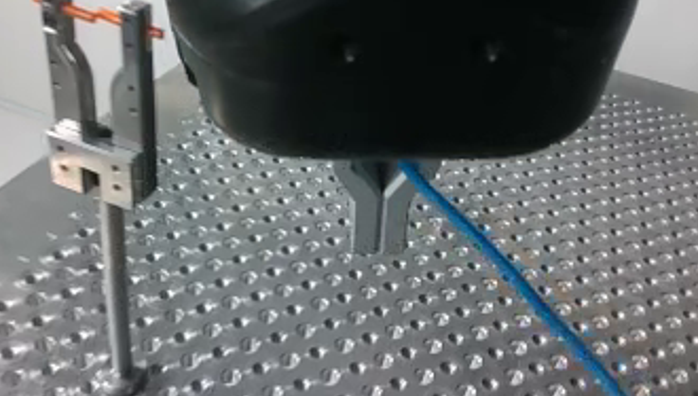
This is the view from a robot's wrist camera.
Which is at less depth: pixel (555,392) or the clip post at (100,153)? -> the clip post at (100,153)
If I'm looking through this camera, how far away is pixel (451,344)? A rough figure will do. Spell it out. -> three hundred twenty-two millimetres
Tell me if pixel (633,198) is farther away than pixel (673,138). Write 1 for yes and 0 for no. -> 0
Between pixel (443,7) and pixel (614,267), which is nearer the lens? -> pixel (443,7)
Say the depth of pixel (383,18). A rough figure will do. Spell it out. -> seventy-eight millimetres
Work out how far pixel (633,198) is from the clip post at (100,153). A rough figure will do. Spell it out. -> three hundred eighty-six millimetres
